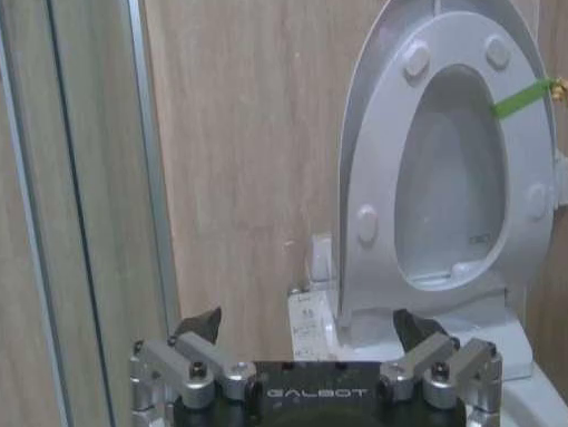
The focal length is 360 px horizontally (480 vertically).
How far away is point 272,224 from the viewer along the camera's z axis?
1.04 metres

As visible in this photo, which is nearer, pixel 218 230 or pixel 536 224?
pixel 536 224

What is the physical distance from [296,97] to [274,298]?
436mm

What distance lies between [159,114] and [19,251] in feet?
1.55

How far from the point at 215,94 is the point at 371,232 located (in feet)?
1.78

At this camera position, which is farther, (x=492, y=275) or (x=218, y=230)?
(x=218, y=230)

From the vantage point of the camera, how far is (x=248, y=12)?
37.15 inches

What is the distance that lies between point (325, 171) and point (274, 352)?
428 mm

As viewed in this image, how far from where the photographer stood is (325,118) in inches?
39.52

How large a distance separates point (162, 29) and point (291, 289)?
636 mm

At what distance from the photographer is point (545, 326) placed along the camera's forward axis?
1.07 meters

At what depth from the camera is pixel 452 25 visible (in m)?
0.58

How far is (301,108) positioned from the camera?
0.99 meters

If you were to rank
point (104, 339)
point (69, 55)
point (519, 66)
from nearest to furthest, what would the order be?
point (519, 66) → point (104, 339) → point (69, 55)

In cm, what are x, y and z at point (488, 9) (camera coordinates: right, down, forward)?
(35.5, -26.6, 61.0)

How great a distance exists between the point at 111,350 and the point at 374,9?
87.8 cm

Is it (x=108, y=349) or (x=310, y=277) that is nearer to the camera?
(x=108, y=349)

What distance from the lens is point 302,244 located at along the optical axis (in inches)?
41.44

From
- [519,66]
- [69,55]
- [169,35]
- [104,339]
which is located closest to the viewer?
[519,66]

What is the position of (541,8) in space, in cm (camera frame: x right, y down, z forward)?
(71.7, -42.7, 96.9)

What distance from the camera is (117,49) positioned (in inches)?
35.73

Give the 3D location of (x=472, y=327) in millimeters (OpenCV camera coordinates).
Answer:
(391, 177, 739)

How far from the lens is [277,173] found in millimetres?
1019
